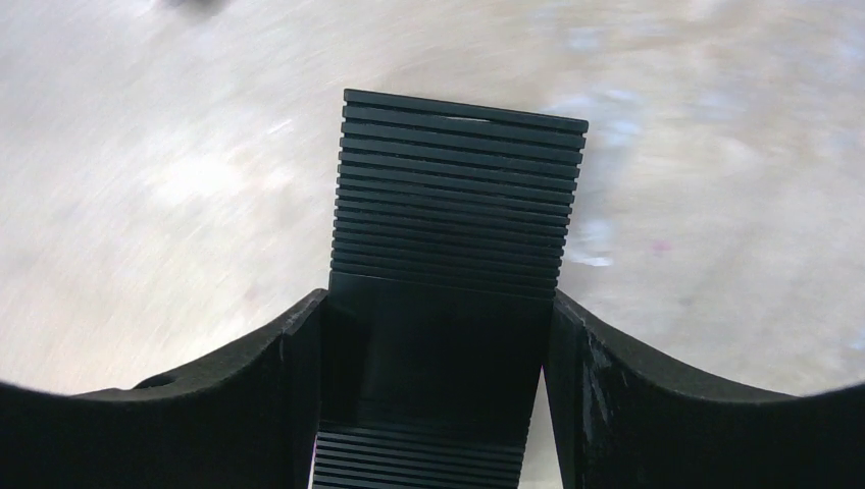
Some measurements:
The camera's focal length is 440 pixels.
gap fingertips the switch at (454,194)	0.049 m
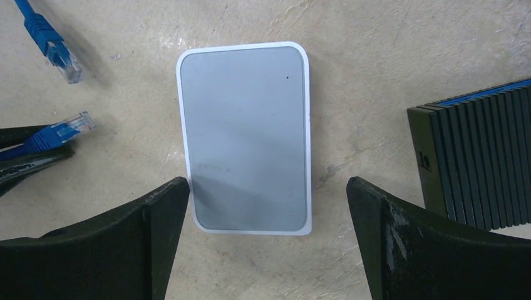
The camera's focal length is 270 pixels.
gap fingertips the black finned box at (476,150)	0.104 m
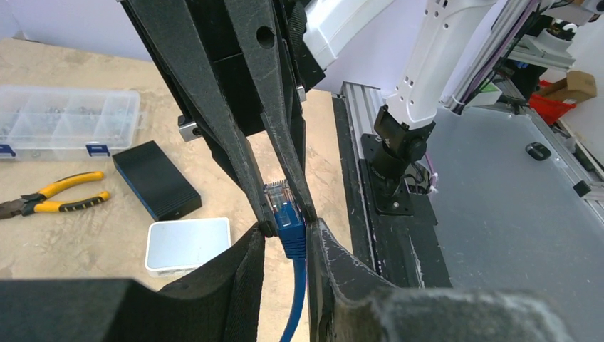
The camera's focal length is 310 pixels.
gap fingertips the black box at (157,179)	0.367 m
